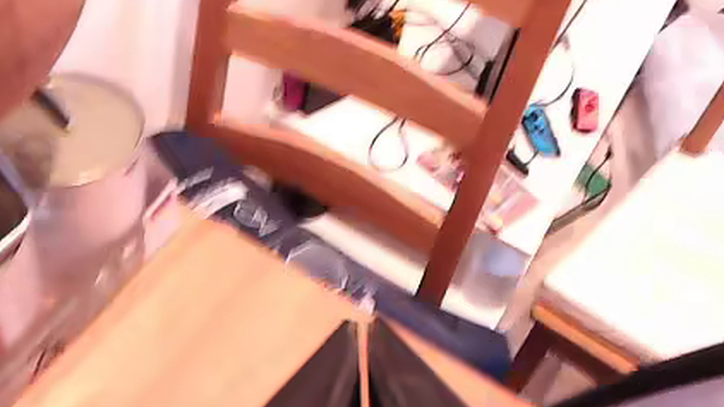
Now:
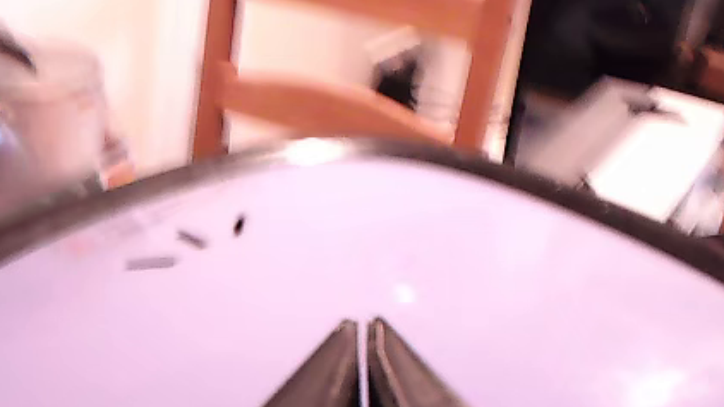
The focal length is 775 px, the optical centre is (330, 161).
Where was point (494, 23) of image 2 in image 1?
[546, 3]
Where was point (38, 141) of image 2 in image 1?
[86, 216]
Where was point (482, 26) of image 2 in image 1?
[532, 4]
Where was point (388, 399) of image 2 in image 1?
on the gripper
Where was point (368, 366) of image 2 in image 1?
on the gripper
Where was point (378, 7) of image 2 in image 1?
out of view
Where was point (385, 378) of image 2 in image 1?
on the gripper
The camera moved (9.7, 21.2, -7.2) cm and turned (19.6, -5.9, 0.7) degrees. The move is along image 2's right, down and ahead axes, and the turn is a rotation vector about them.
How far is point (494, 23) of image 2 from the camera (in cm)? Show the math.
Same point in image 1: (546, 3)
Lens distortion: small
Without the rotation = (546, 3) rotated by (-19.6, 5.9, -0.7) degrees = (632, 267)
Disparity in y = 267 − 23 = 244 px
Pixels from centre = 267 − 161 = 106 px
Depth = (focal length × move down − pixels from centre × move ahead) / disparity = (775 × 21.2 − 106 × (-7.2)) / 244 = (16430 − (-763.2)) / 244 = 17193.2 / 244 = 70.5 cm
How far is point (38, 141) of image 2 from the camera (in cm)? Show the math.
Same point in image 1: (86, 216)
Lens distortion: small
Without the rotation = (86, 216) rotated by (-19.6, 5.9, -0.7) degrees = (157, 498)
Disparity in y = 498 − 141 = 357 px
Pixels from centre = 498 − 161 = 337 px
Depth = (focal length × move down − pixels from centre × move ahead) / disparity = (775 × 21.2 − 337 × (-7.2)) / 357 = (16430 − (-2426.4)) / 357 = 18856.4 / 357 = 52.8 cm
